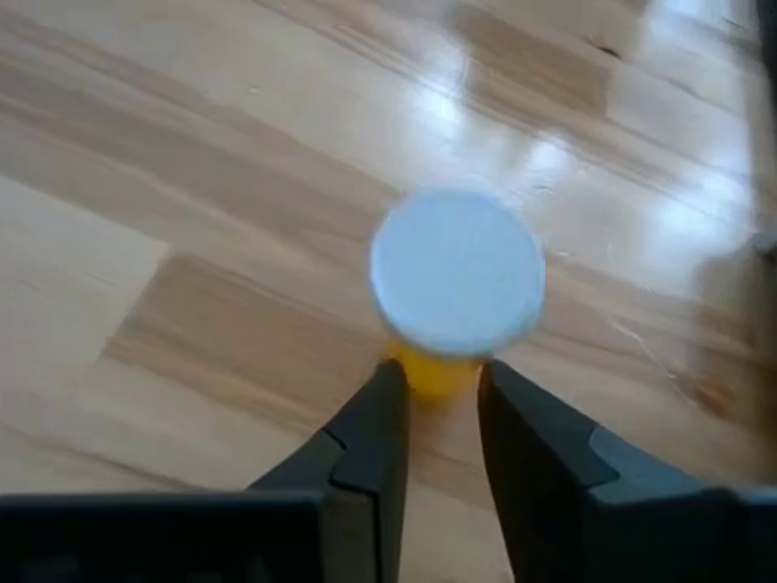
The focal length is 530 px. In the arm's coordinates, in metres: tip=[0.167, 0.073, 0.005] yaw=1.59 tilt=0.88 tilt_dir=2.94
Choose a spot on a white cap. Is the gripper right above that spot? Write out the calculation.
White cap: at (457, 269)
Spot straight below the gripper: (450, 381)
Gap right in the picture ≈ -0.011 m
Gap up in the picture ≈ 0.005 m
Picture right, in the arm's axes = (cos(yaw), sin(yaw)) = (cos(1.59), sin(1.59)) = (-0.019, 1.000)
Picture up, in the arm's axes = (-sin(yaw), cos(yaw)) = (-1.000, -0.019)
Move = gap right · picture right + gap up · picture up = -0.011 · (-0.019, 1.000) + 0.005 · (-1.000, -0.019) = (-0.005, -0.011) m
New position = tip + move = (0.167, 0.073) + (-0.005, -0.011) = (0.162, 0.062) m
Length of the move = √((-0.005)² + (-0.011)²) = 0.012 m
Lined up (within 0.02 m)? 0.012 < 0.02, so yes
